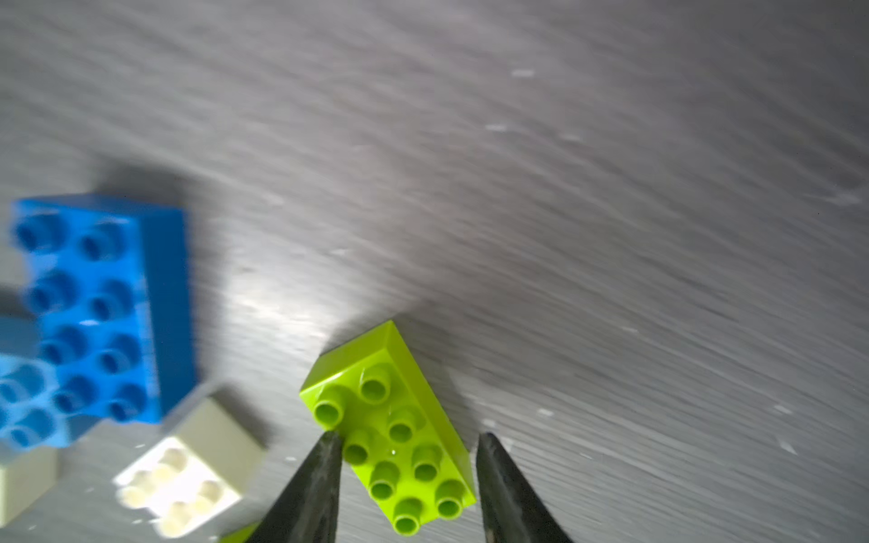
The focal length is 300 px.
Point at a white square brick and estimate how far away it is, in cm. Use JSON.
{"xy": [185, 481], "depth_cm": 10.4}
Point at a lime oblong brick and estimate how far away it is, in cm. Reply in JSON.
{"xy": [366, 394], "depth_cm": 8.7}
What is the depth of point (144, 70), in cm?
8.6
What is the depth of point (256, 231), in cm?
9.8
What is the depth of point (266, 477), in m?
0.127
